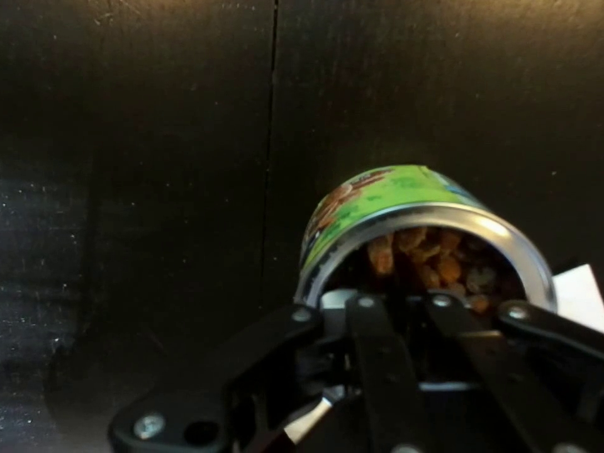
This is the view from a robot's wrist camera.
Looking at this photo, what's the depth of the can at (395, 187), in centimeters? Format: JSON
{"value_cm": 16.0}
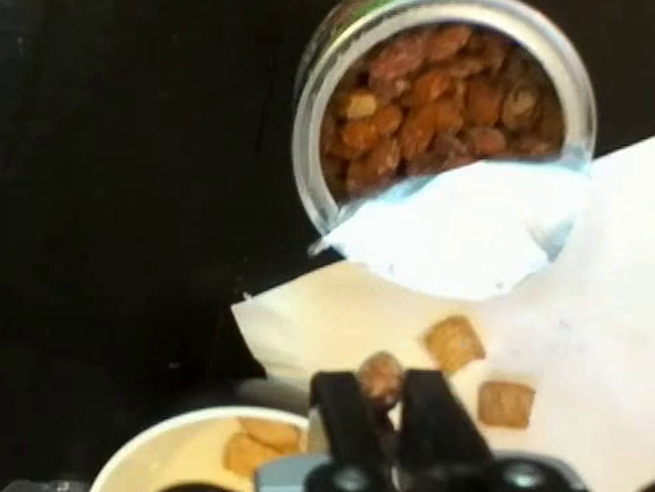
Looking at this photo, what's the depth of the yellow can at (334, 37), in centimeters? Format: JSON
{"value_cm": 28.9}
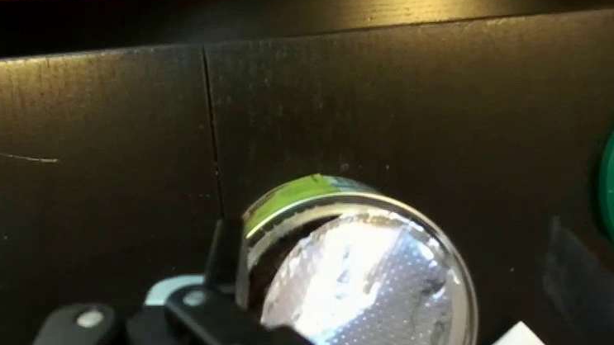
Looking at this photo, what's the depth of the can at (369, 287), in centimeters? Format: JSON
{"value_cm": 17.8}
